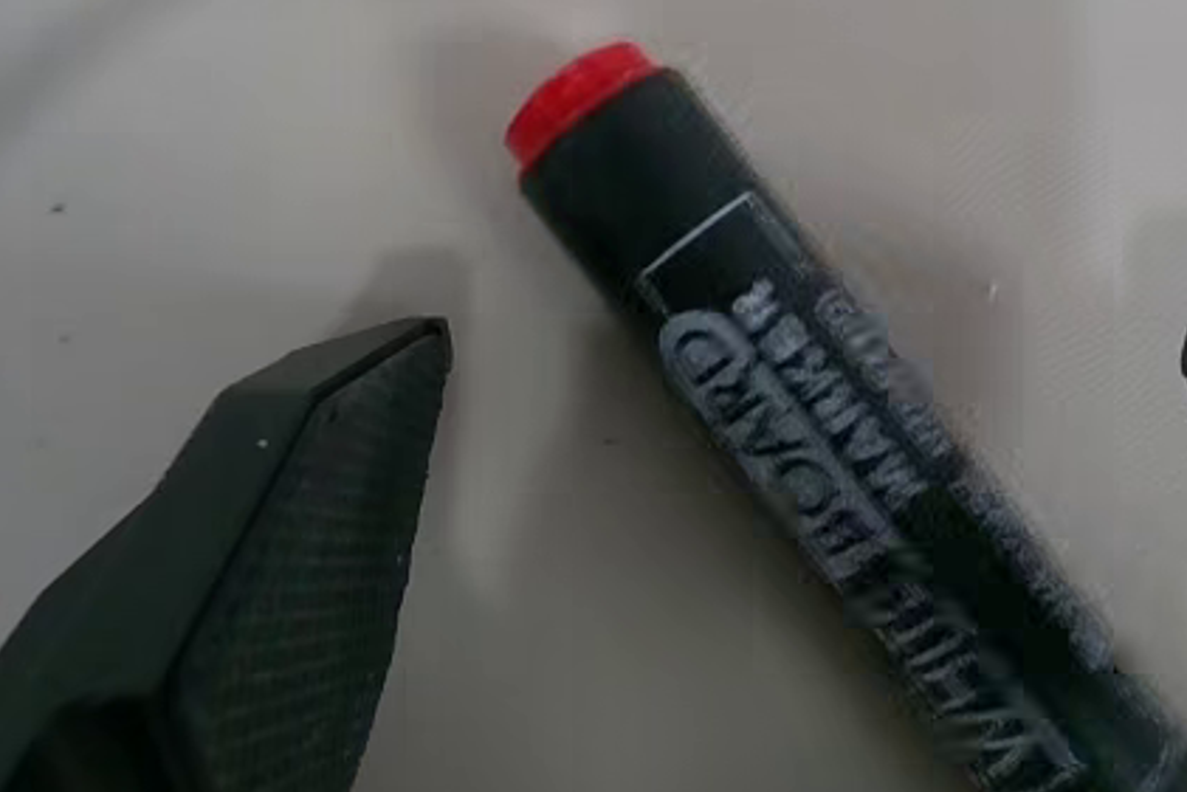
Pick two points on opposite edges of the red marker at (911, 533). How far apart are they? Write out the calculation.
Actual size ~ 1.7 cm
Endpoints: (834, 594), (986, 476)
Size in pixels = sqrt((986 - 834)**2 + (594 - 476)**2) = 192 px
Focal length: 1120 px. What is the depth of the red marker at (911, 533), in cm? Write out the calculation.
Distance from the camera = focal length * actual size / size in pixels = 1120 * 1.7 / 192 = 9.9 cm
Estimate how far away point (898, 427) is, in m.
0.097
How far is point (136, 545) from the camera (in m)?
0.063
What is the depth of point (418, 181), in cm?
11.1
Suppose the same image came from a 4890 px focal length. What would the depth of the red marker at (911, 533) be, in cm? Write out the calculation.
Distance from the camera = focal length * actual size / size in pixels = 4890 * 1.7 / 192 = 43.3 cm
